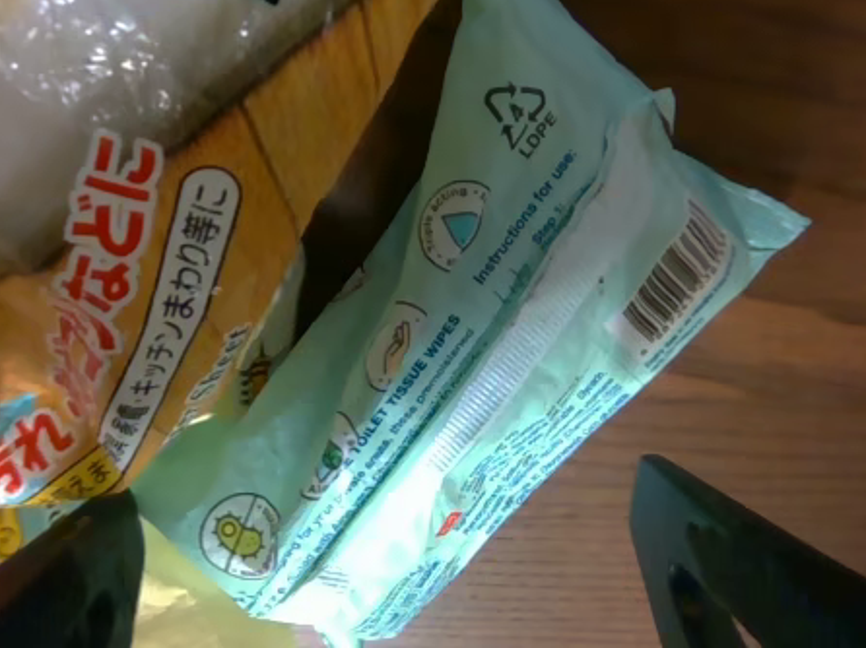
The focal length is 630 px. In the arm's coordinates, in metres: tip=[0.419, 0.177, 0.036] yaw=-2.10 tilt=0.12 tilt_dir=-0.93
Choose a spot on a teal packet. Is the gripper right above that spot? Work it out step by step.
Teal packet: at (443, 388)
Spot straight below the gripper: (357, 395)
Offset right in the image ≈ 0.011 m
Offset up in the image ≈ 0.020 m
Image right, in the arm's axes = (cos(yaw), sin(yaw)) = (cos(-2.10), sin(-2.10)) = (-0.505, -0.863)
Image up, in the arm's axes = (-sin(yaw), cos(yaw)) = (0.863, -0.505)
Move = offset right · image right + offset up · image up = 0.011 · (-0.505, -0.863) + 0.020 · (0.863, -0.505) = (0.012, -0.020) m
New position = tip + move = (0.419, 0.177) + (0.012, -0.020) = (0.431, 0.157) m
Distance to move = √(0.012² + (-0.020)²) = 0.023 m
Lined up (within 0.02 m)? 0.023 ≥ 0.02, so no
